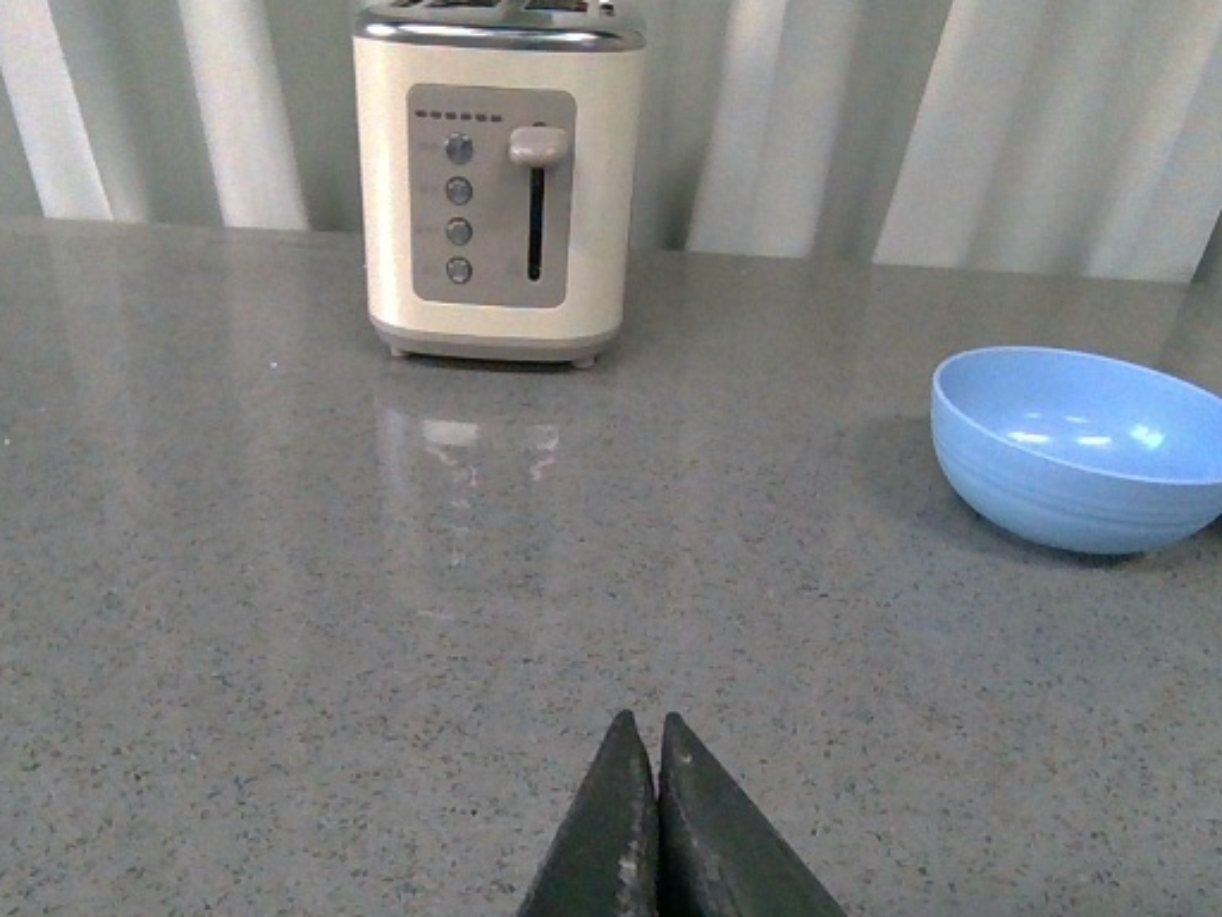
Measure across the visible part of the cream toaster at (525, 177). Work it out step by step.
Real span ≈ 14.1 cm
Endpoints: (361, 169), (631, 183)
Span in pixels = sqrt((631 - 361)^2 + (183 - 169)^2) = 270 px
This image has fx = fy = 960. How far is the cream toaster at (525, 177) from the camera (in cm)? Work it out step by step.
Distance from the camera = focal length * real span / span in pixels = 960 * 14.1 / 270 = 50.1 cm
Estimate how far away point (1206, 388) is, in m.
0.59
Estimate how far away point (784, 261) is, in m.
0.78
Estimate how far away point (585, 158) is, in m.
0.47
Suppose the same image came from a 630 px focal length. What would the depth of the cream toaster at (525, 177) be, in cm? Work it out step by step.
Distance from the camera = focal length * real span / span in pixels = 630 * 14.1 / 270 = 32.9 cm
